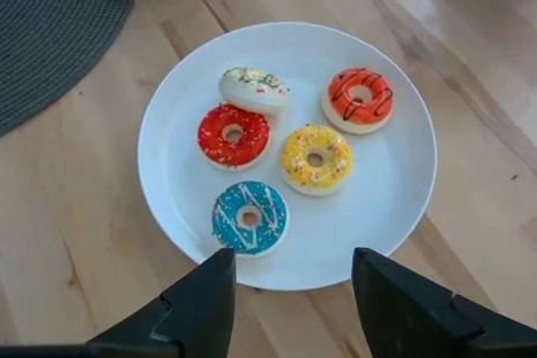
Facing the camera, which way do I nudge the red donut located at x=234, y=154 so it gets nearer the yellow donut located at x=316, y=142, my left or right? Left
Suppose the yellow donut located at x=316, y=142 is centered in the frame; which way should the camera turn to center the red donut located at x=234, y=154 instead, left or right? Left
